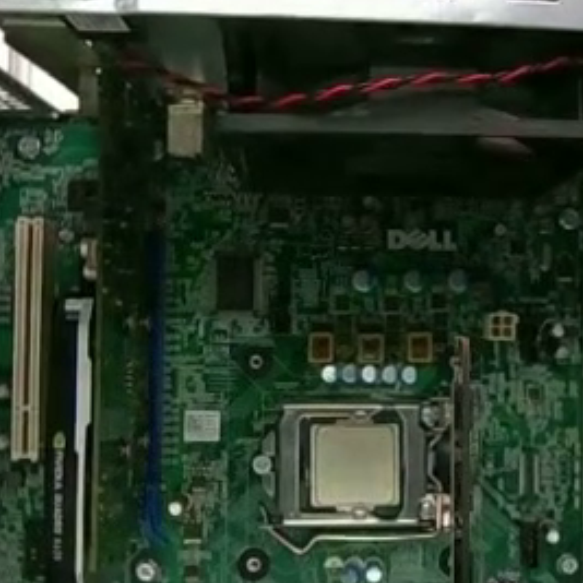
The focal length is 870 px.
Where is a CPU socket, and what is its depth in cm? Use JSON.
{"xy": [354, 459], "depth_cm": 32.1}
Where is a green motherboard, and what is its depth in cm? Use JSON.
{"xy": [193, 424], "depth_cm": 32.2}
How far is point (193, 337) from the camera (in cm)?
32.3
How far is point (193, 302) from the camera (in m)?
0.323
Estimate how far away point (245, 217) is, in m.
0.326
